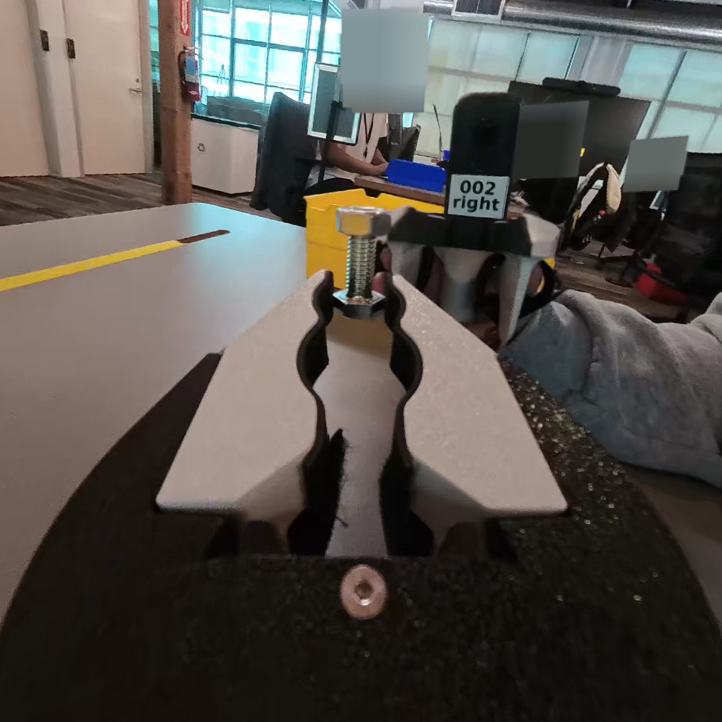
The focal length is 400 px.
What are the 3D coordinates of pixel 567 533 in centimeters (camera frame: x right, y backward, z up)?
(3.1, -6.4, -2.5)

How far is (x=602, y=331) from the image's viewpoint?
284 millimetres

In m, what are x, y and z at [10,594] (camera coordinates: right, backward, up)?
(-0.129, -0.157, -0.084)

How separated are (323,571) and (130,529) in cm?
3.1

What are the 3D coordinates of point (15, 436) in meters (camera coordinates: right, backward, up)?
(-0.183, -0.216, -0.037)

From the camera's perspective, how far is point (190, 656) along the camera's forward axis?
4.8cm

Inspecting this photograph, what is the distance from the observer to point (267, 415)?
80 millimetres

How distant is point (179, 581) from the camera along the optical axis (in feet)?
0.178

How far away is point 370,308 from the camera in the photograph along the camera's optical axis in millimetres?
134

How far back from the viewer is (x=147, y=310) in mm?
358

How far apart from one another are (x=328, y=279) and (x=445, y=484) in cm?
7.7

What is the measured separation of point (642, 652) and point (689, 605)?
1.4cm

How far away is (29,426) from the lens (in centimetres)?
22.3

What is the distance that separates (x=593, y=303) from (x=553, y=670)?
0.300 m

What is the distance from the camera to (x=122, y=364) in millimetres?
284

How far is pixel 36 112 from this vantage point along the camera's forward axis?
3.264m
